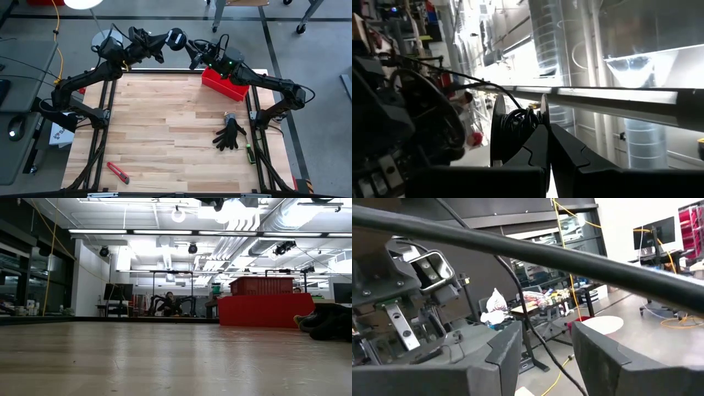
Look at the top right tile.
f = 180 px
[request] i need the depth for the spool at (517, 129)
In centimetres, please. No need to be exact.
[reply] The spool at (517, 129) sits about 13 centimetres away.
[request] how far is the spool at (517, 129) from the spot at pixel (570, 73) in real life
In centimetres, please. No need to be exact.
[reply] Somewhere around 266 centimetres.
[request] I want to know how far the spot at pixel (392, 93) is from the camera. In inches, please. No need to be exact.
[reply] The depth is 8 inches.
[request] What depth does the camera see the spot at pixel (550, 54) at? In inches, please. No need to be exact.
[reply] About 105 inches.
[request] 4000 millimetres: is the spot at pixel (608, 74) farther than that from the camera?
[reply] Nope.
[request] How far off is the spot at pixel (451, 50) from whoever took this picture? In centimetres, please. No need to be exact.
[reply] It's 520 centimetres away.
